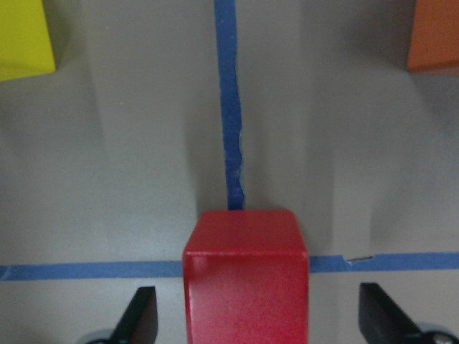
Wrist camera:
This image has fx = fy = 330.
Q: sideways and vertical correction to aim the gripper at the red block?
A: 0.2 inches left and 0.8 inches up in the gripper frame.
